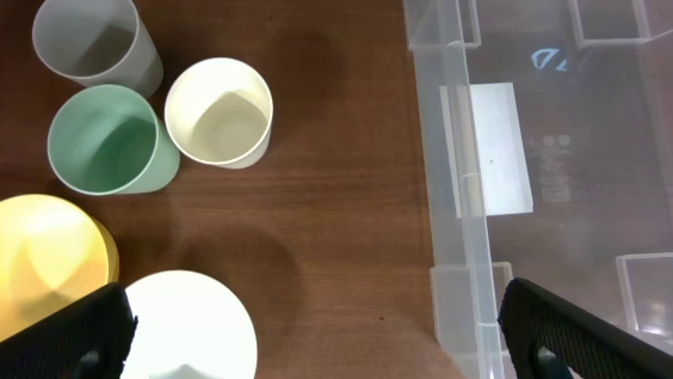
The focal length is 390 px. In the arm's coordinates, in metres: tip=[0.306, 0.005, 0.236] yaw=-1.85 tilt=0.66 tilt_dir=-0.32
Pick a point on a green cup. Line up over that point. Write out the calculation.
Green cup: pixel (111, 151)
Spot straight below the gripper: (311, 262)
Gap right in the image: about -0.173 m
Gap up in the image: about 0.093 m
Image right, in the arm's axes = (cos(yaw), sin(yaw)) = (cos(-1.85), sin(-1.85)) = (-0.276, -0.961)
Image up, in the arm's axes = (-sin(yaw), cos(yaw)) = (0.961, -0.276)
Move = gap right * image right + gap up * image up = -0.173 * (-0.276, -0.961) + 0.093 * (0.961, -0.276) = (0.137, 0.141) m
Target = tip + move = (0.306, 0.005) + (0.137, 0.141) = (0.443, 0.146) m
Distance to move = sqrt(0.137^2 + 0.141^2) = 0.197 m
Lined up before moving (within 0.02 m)? 0.197 >= 0.02, so no
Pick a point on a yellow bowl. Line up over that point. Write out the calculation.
Yellow bowl: pixel (31, 257)
Spot straight below the gripper: (311, 262)
Gap right in the image: about -0.237 m
Gap up in the image: about 0.003 m
Image right, in the arm's axes = (cos(yaw), sin(yaw)) = (cos(-1.85), sin(-1.85)) = (-0.276, -0.961)
Image up, in the arm's axes = (-sin(yaw), cos(yaw)) = (0.961, -0.276)
Move = gap right * image right + gap up * image up = -0.237 * (-0.276, -0.961) + 0.003 * (0.961, -0.276) = (0.068, 0.227) m
Target = tip + move = (0.306, 0.005) + (0.068, 0.227) = (0.374, 0.232) m
Distance to move = sqrt(0.068^2 + 0.227^2) = 0.237 m
Lined up before moving (within 0.02 m)? 0.237 >= 0.02, so no
